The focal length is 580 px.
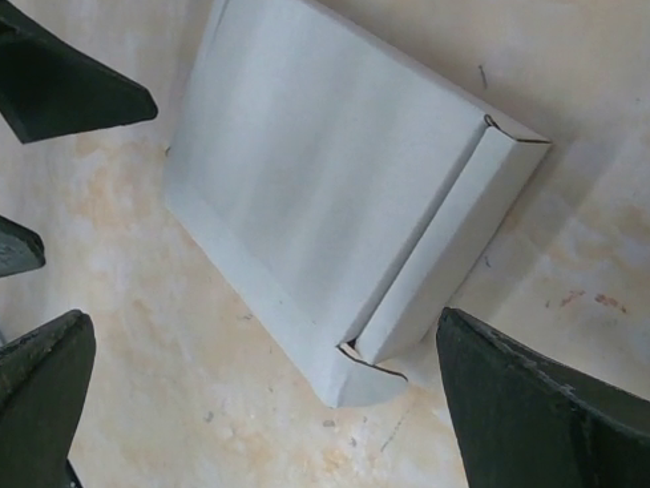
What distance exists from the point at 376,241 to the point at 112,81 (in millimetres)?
136

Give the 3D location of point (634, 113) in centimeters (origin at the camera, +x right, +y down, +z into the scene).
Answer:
(7.6, -3.2, 14.6)

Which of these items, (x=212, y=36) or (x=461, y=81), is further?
(x=212, y=36)

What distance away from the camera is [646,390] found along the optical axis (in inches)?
5.87

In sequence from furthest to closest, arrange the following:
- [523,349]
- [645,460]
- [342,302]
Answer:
1. [342,302]
2. [523,349]
3. [645,460]

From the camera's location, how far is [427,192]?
0.510 ft

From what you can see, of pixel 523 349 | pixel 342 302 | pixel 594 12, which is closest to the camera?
pixel 523 349

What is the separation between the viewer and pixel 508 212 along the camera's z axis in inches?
6.72

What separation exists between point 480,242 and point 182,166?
121mm

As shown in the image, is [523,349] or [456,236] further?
[456,236]

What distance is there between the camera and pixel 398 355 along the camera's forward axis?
202 mm

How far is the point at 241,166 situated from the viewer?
203mm

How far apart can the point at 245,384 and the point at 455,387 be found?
0.145 metres

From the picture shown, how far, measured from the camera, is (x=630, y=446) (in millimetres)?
72

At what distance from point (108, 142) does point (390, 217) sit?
0.778ft

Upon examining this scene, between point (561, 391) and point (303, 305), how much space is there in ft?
0.331

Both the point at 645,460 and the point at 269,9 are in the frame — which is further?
the point at 269,9

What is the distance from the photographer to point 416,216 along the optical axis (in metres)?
0.158

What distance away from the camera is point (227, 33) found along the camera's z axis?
0.208 metres

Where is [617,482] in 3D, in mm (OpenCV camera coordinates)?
(36, 30, 74)

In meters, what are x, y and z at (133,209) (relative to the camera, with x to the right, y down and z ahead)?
(-0.111, -0.020, 0.324)

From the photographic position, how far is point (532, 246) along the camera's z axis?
167 mm

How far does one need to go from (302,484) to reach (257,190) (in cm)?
12.8
